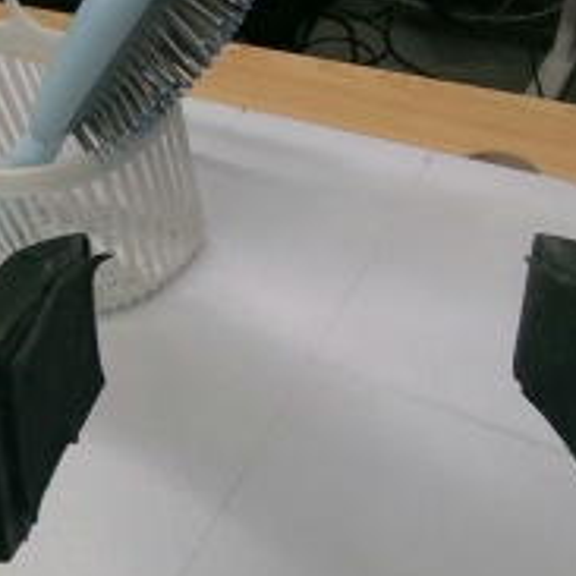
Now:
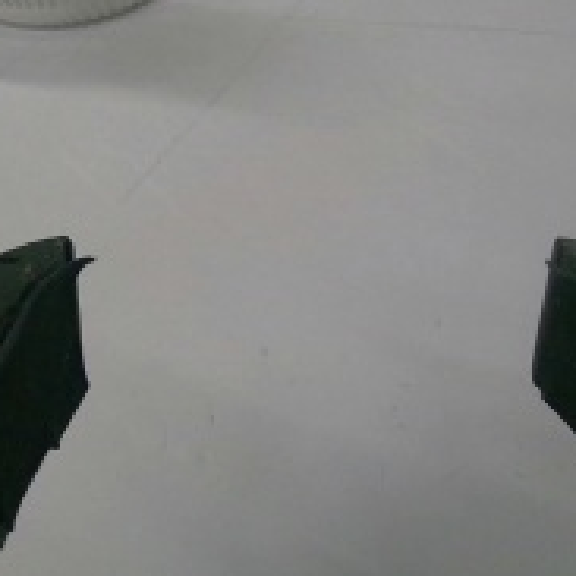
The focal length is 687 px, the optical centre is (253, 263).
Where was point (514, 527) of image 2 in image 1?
out of view
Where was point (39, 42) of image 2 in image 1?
hidden
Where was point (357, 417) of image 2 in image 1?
out of view
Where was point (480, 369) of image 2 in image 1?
out of view
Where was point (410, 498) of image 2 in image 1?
out of view
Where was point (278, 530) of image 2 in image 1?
out of view
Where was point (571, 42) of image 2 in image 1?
out of view
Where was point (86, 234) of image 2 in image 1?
out of view
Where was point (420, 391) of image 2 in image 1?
out of view
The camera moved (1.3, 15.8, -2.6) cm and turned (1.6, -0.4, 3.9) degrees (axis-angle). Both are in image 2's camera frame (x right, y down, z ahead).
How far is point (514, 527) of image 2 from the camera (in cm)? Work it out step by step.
Same point in image 1: out of view, so can't triangulate
Estimated depth ≈ 13.9 cm
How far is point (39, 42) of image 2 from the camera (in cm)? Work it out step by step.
Same point in image 1: hidden, so can't triangulate
Estimated depth ≈ 33.8 cm
